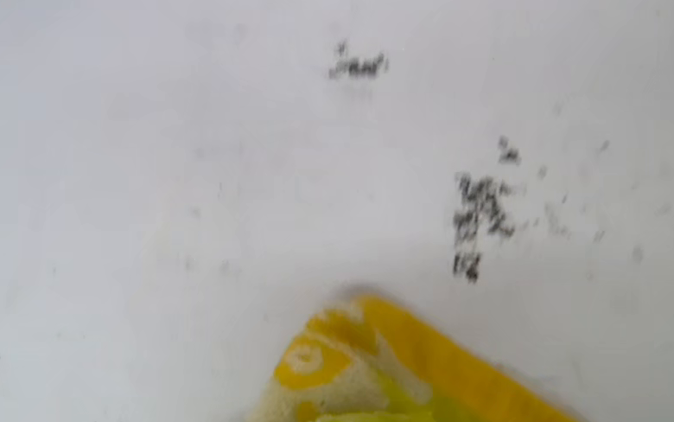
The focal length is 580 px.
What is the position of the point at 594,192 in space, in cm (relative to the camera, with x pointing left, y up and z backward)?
(-10.9, 0.5, -26.3)

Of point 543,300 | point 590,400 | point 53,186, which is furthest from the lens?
point 53,186

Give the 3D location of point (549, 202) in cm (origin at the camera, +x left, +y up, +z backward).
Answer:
(-8.9, 0.1, -26.0)

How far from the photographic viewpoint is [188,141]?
27.2cm

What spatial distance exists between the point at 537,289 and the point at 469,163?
2.40 inches

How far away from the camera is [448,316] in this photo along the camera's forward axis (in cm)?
23.2

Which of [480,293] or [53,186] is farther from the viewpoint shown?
[53,186]

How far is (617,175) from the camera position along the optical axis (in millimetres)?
267

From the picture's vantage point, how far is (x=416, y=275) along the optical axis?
0.789 feet

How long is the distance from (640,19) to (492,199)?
0.13 metres

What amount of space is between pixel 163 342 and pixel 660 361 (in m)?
0.19

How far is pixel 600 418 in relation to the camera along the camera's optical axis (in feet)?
0.70

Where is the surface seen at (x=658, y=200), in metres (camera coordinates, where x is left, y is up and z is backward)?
(-0.135, 0.002, -0.262)

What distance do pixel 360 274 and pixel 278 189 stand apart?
0.172 feet

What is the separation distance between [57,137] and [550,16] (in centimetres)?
24.7

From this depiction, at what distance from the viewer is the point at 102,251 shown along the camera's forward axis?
242 mm

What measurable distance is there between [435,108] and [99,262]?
16.5 cm

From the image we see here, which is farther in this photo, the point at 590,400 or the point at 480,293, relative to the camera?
the point at 480,293

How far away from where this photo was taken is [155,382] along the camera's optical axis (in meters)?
0.21

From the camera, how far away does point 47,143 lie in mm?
271

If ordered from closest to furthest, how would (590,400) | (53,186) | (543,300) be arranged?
1. (590,400)
2. (543,300)
3. (53,186)

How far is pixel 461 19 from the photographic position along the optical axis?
31.3cm
